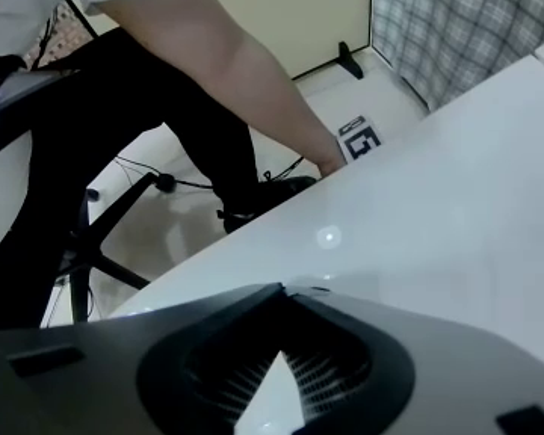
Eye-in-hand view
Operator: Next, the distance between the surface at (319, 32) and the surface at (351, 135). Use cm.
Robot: 57.5
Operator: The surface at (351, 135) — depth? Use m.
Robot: 0.319
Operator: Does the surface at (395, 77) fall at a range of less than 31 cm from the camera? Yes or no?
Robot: No.
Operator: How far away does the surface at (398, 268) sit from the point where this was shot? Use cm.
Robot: 12.3
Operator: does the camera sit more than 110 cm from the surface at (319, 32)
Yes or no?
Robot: No.
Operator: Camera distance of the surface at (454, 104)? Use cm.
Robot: 12.5
